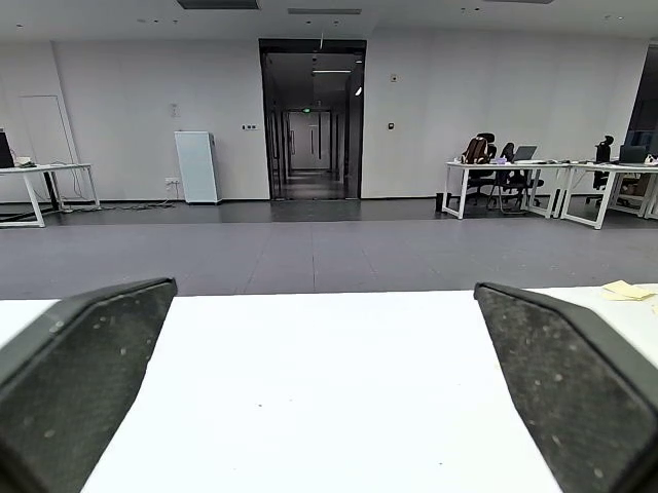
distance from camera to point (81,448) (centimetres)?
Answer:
6 cm.
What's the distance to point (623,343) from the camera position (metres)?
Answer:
Approximately 0.06 m.
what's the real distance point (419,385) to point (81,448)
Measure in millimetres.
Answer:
Somewhere around 258 mm.
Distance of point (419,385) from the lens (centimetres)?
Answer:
It's roughly 27 cm from the lens.
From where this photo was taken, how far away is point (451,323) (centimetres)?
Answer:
The depth is 37 cm.
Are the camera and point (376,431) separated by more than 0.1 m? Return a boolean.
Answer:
true
